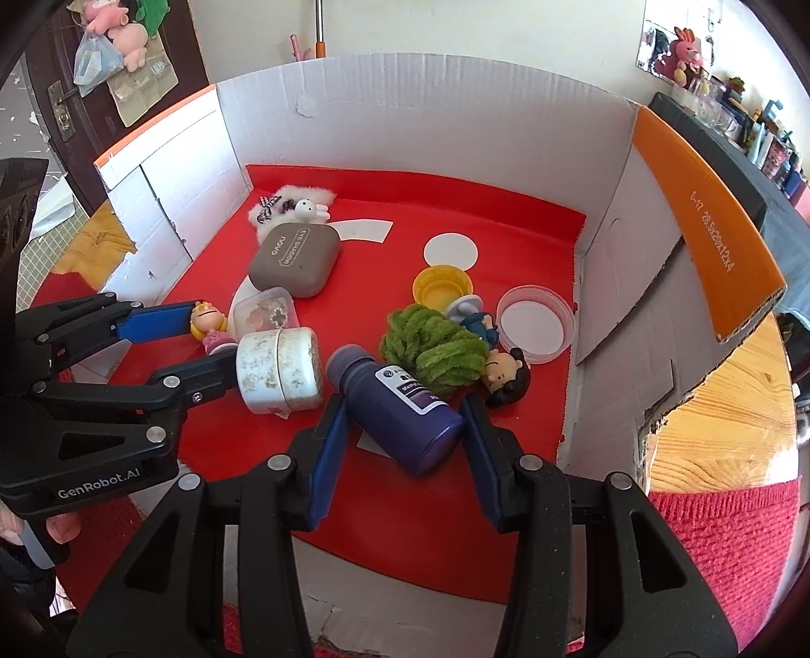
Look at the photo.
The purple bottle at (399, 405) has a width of 2.6 centimetres.
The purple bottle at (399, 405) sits 10.1 centimetres from the camera.
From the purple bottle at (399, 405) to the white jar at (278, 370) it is 4.8 centimetres.
